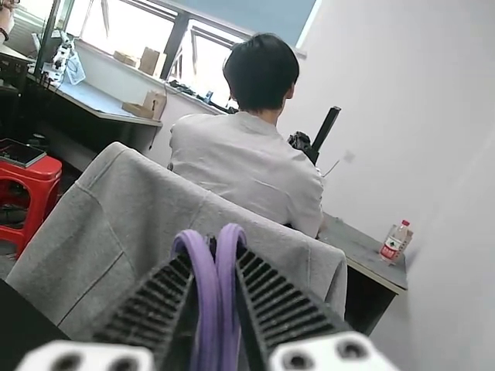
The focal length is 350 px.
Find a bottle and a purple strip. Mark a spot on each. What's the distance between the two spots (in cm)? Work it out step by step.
Bottle: at (397, 239), depth: about 168.5 cm
Purple strip: at (202, 344), depth: about 10.3 cm
Difference across the image: about 74.3 cm
Depth difference = 168.5 - 10.3 = 158.2 cm
Total distance = sqrt(difference across the image^2 + depth difference^2) = sqrt(74.3^2 + 158.2^2) = 174.8 cm
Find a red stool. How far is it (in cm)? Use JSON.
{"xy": [40, 178], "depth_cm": 151.9}
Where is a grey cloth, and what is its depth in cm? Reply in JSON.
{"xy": [110, 229], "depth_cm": 57.7}
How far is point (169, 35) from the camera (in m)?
2.566
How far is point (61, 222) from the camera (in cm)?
58.3
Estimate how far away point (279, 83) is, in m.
0.879
